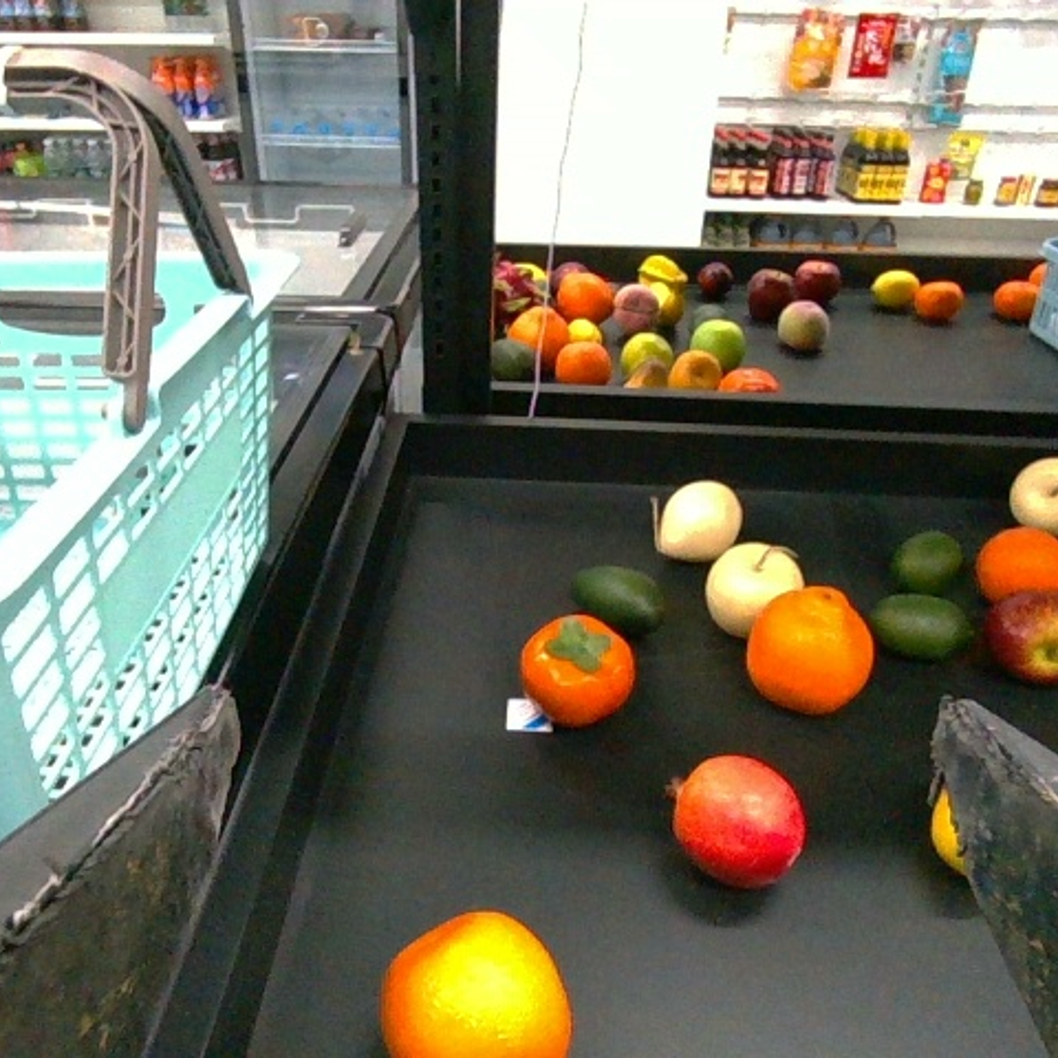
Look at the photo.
In camera coordinates, the large orange located at x=474, y=990 has a depth of 42 centimeters.
In camera coordinates, the red fruit located at x=739, y=821 has a depth of 53 centimeters.
In camera coordinates, the teal basket located at x=25, y=567 has a depth of 28 centimeters.
